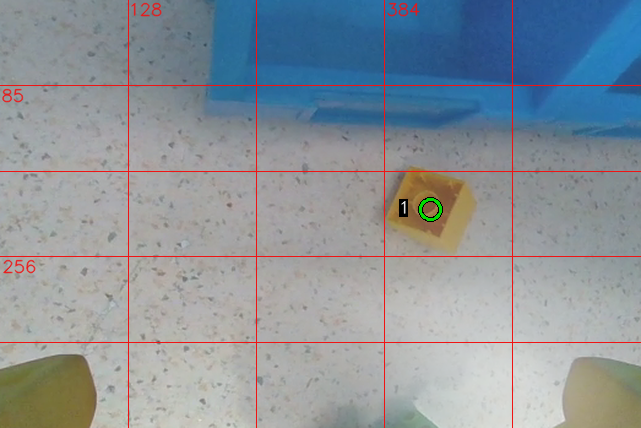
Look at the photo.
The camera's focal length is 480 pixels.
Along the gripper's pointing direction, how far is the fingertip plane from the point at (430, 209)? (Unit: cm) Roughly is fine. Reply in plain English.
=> The axial distance from the jaws to the point at (430, 209) is 15 cm.
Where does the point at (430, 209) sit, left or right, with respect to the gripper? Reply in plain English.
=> With the gripper as reference, the point at (430, 209) sits to the right.
